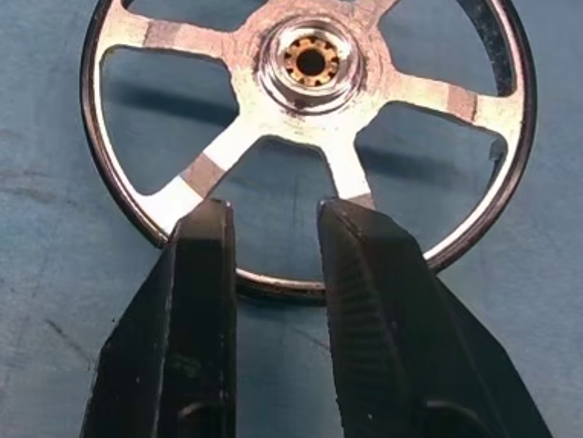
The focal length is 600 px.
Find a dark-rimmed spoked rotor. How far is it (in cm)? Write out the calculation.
Position in the image: (309, 60)
Endpoints: (85, 47), (534, 91)
Span in the image = √((534 - 85)² + (91 - 47)²) = 451 px
Physical span ≈ 8.4 cm
Depth = focal length × physical span / span in the image = 600 × 8.4 / 451 = 11.2 cm
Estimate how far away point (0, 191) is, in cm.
12.6
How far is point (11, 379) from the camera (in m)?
0.109
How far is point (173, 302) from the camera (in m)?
0.072
